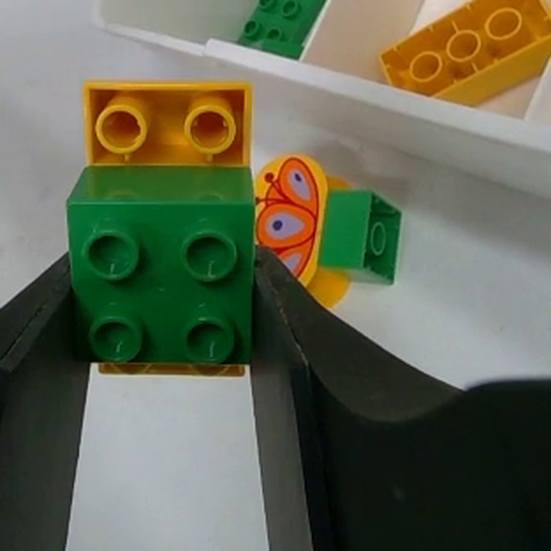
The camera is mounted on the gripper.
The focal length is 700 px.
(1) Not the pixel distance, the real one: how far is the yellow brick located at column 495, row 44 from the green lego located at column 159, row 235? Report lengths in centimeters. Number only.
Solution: 19.7
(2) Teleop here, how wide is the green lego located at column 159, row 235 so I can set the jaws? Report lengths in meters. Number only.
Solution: 0.031
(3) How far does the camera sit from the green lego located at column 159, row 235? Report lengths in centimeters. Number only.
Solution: 11.6
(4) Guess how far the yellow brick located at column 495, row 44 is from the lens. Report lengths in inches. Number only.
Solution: 10.3
